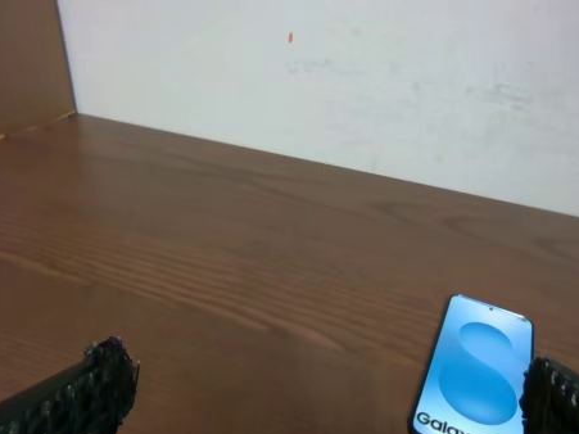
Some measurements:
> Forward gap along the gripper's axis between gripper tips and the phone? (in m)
0.124
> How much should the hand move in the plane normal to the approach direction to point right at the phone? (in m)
right by 0.093, then down by 0.162
